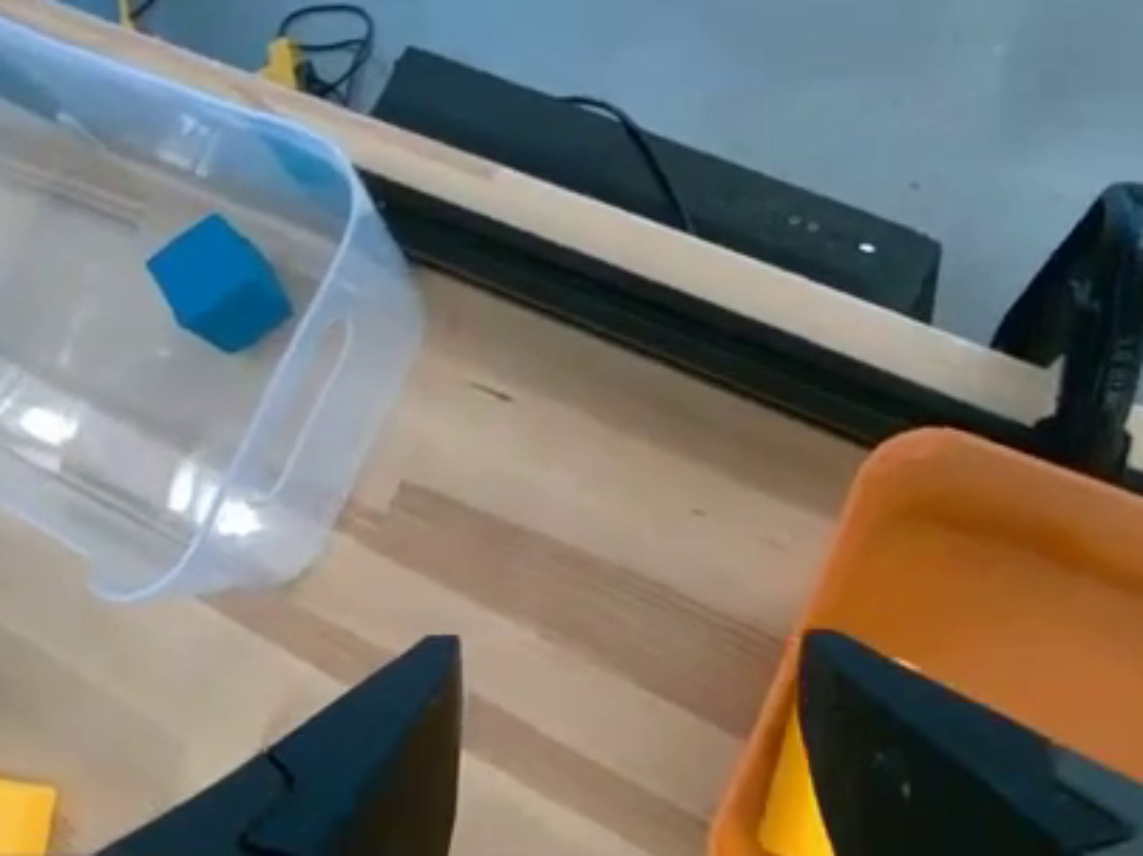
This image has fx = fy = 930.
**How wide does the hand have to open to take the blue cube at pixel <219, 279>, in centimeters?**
Approx. 3.7 centimeters.

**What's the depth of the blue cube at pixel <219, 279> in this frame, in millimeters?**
Approx. 306 millimeters.

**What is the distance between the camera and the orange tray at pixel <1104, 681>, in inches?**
Approx. 10.4 inches.

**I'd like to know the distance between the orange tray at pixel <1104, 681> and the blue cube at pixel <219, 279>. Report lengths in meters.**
Approx. 0.302 meters.

